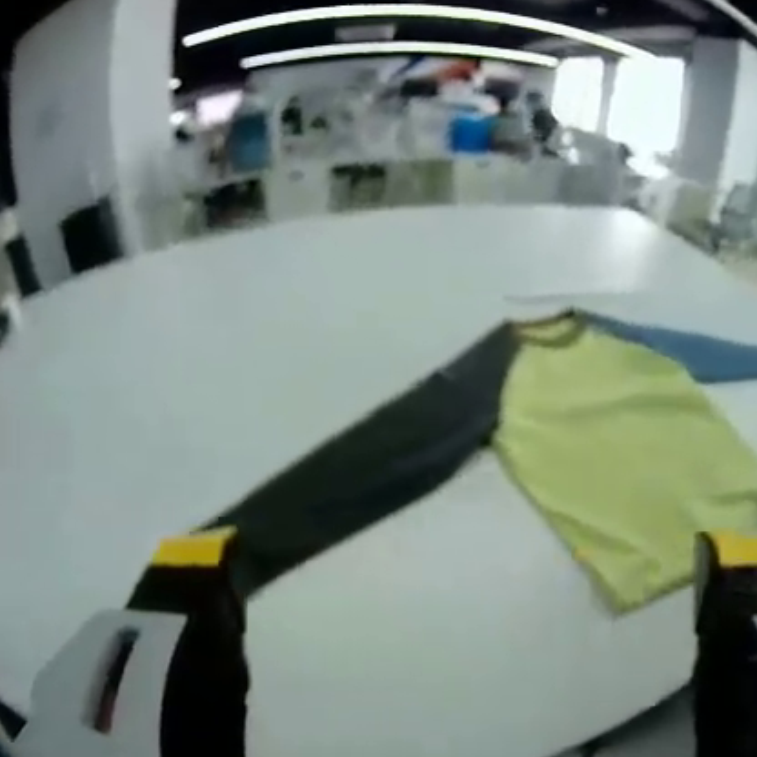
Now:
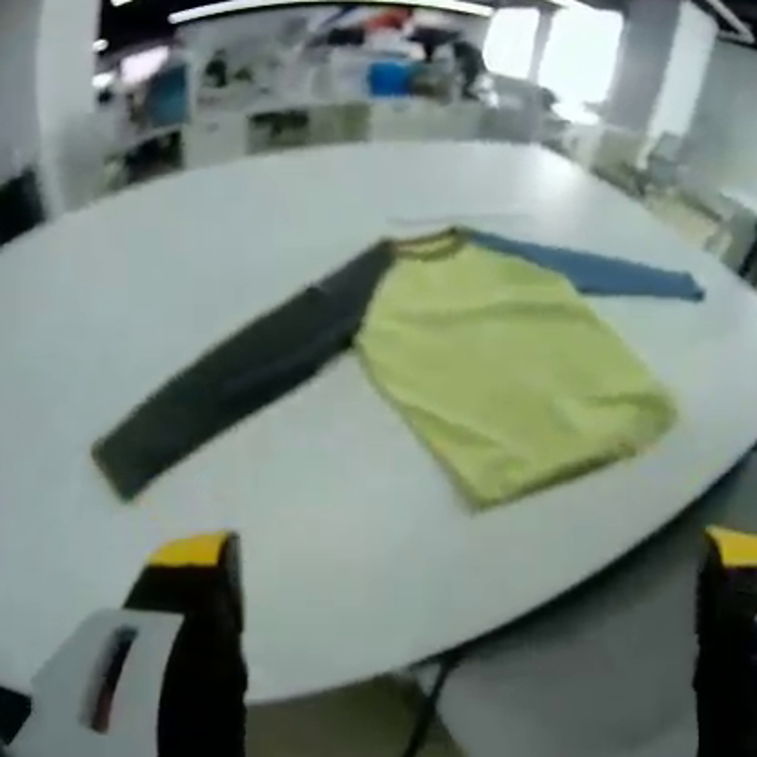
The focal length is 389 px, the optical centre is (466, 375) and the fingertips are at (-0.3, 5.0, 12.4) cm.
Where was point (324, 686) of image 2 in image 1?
out of view
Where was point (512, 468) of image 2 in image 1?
[650, 572]
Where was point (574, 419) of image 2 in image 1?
[700, 519]
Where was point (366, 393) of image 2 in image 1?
[509, 496]
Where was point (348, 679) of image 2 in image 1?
out of view
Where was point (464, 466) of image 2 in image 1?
[608, 571]
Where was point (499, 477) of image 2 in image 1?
[640, 582]
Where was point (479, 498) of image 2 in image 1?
[620, 602]
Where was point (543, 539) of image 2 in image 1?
[673, 637]
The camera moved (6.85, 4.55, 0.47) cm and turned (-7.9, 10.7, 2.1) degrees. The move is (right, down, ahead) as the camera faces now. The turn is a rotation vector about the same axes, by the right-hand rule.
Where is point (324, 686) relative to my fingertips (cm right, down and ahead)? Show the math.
Match in image 1: out of view, so can't triangulate
Depth by eye ≈ 17.6 cm
Right of the camera ≈ -9.1 cm
Down from the camera ≈ 20.0 cm
From the fingertips = (right, down, depth) - fingertips = (-9.1, 20.0, 17.6) - (-0.3, 5.0, 12.4) = (-8.8, 15.0, 5.2) cm
If I closed now, would that point be between the fingertips? no
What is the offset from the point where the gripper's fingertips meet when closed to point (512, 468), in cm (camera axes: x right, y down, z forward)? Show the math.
Match in image 1: (650, 572)
Lens distortion: too large to triangulate
Depth by eye ≈ 31.3 cm
Right of the camera ≈ 3.8 cm
Down from the camera ≈ 7.7 cm
From the fingertips = (right, down, depth) - fingertips = (3.8, 7.7, 31.3) - (-0.3, 5.0, 12.4) = (4.1, 2.7, 18.9) cm
If I closed now, would that point be between the fingertips? no
